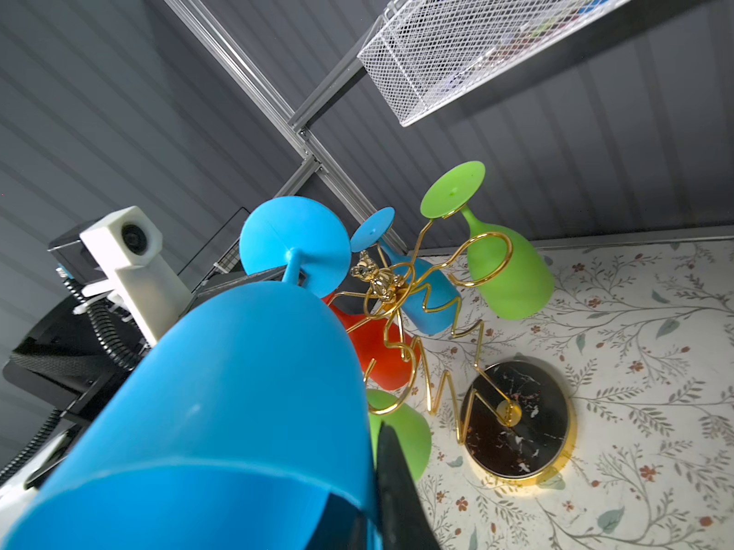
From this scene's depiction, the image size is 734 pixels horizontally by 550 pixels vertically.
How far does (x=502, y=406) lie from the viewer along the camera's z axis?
1.446ft

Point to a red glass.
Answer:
[384, 354]

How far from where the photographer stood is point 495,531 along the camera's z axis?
0.379 meters

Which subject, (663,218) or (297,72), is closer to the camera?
(663,218)

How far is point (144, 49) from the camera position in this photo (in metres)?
0.640

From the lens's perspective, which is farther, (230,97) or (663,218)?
(230,97)

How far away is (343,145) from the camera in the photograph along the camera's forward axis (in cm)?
77.0

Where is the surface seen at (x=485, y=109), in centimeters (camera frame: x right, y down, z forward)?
(19.2, -25.2, 49.0)

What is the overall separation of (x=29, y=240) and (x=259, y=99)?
1.704 ft

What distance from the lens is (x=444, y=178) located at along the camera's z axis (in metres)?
0.345

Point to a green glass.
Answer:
[508, 276]

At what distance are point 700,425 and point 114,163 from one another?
961 mm

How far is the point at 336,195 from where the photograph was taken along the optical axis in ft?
2.905

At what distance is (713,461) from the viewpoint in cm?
29.3

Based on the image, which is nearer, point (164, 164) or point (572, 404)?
point (572, 404)

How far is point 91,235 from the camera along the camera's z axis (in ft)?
0.601

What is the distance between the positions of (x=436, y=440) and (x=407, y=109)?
475 millimetres

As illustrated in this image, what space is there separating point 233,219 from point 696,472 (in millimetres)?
832

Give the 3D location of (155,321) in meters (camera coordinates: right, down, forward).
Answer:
(-0.143, 0.029, 0.214)
